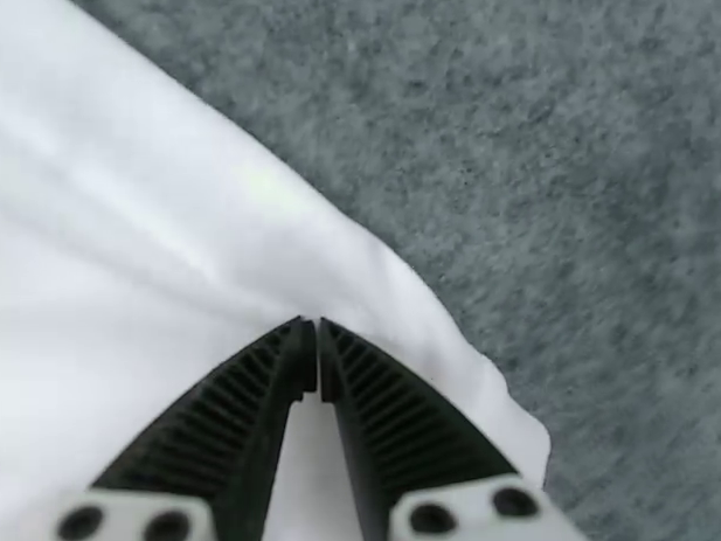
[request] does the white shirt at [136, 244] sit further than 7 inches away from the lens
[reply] no
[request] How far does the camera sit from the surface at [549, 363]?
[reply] 5.5 inches
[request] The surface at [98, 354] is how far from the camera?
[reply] 4.6 inches
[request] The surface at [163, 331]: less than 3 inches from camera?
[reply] no
